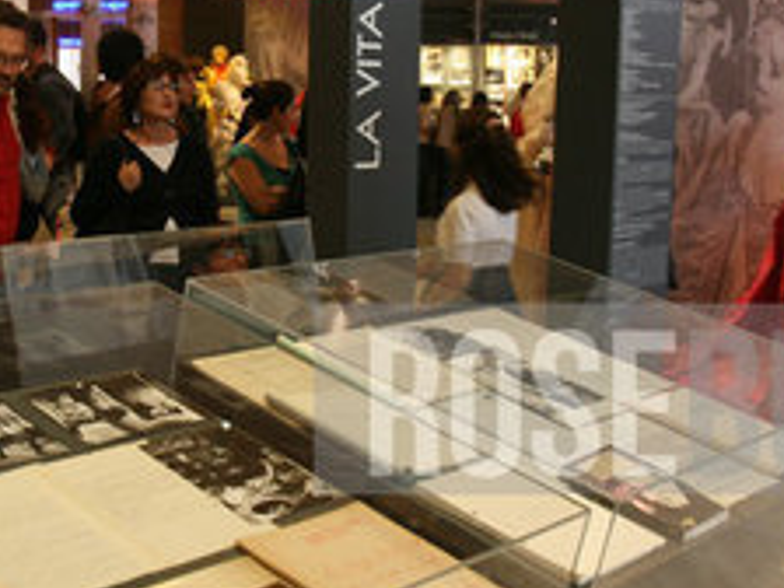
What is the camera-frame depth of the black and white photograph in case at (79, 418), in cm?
155.4
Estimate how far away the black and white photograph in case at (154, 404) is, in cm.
160.3
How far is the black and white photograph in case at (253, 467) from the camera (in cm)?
144.2
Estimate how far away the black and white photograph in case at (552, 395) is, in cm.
170.8
